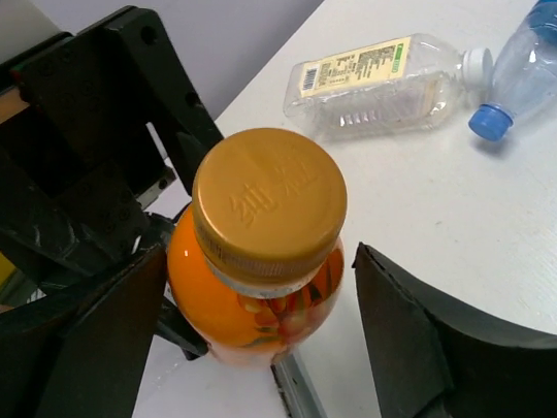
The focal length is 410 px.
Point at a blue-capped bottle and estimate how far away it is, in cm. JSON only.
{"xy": [543, 57], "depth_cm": 35.1}
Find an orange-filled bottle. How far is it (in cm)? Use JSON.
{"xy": [256, 264], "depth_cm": 9.2}
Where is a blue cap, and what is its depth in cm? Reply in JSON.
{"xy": [490, 122], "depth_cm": 35.9}
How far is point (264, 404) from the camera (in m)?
0.44
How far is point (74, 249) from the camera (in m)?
0.15
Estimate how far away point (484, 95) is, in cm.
37.5
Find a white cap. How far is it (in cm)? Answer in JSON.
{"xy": [477, 60], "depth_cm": 37.7}
